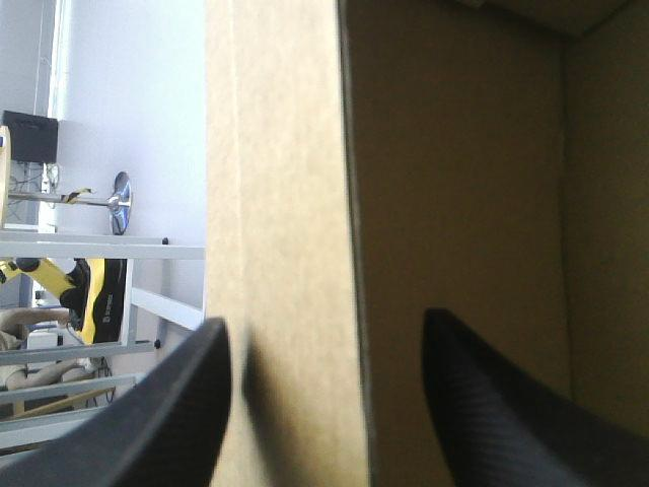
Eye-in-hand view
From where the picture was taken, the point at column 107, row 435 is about 7.1 centimetres away.
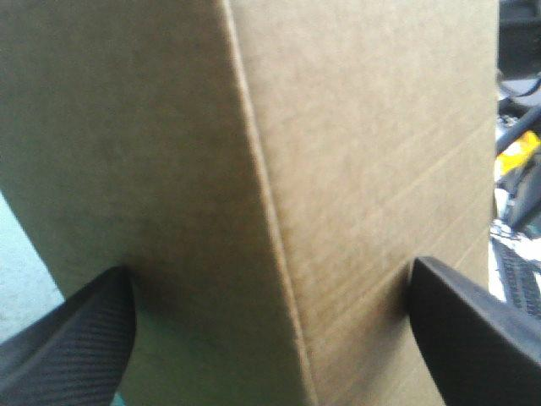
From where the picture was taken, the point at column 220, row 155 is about 7.9 centimetres away.
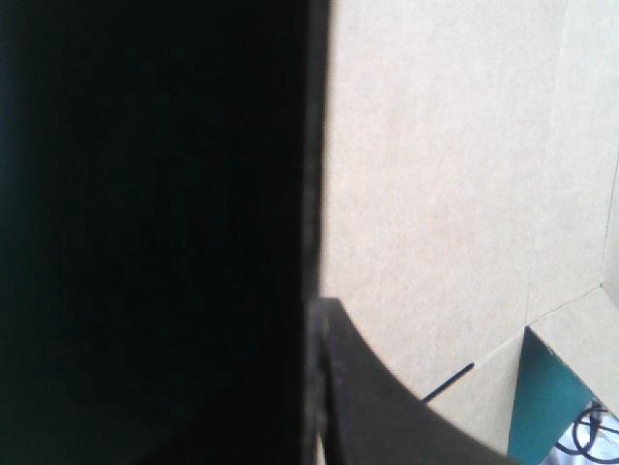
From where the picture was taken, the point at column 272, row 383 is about 8.0 centimetres away.
